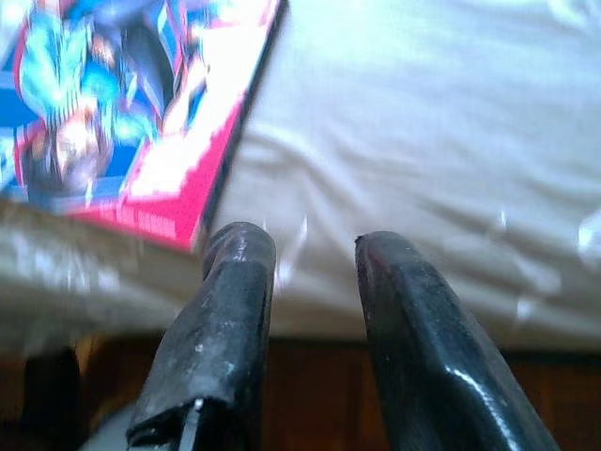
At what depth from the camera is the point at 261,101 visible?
0.264 metres

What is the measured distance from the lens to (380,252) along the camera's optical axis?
0.082 metres

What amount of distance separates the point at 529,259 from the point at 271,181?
0.618ft

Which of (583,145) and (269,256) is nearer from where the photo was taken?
(269,256)

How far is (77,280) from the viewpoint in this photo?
26.0cm

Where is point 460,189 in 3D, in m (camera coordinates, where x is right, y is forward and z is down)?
(0.115, 0.262, -0.024)

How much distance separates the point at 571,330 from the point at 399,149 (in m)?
0.193

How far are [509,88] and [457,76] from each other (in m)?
0.040

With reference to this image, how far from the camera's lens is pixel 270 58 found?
0.884 feet

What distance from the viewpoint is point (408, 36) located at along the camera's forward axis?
0.916 feet

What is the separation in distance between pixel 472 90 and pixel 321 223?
0.493ft

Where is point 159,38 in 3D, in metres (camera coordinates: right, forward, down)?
(-0.094, 0.256, -0.126)

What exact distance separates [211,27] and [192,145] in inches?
3.39

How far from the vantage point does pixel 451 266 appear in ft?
0.858

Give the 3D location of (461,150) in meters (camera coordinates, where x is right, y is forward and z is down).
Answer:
(0.117, 0.266, -0.051)

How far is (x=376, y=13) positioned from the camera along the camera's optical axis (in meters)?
0.281

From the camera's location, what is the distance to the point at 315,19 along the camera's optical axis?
27.7cm

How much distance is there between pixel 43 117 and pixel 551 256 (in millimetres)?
357

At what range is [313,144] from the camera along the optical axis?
263mm

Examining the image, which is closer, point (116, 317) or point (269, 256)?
point (269, 256)
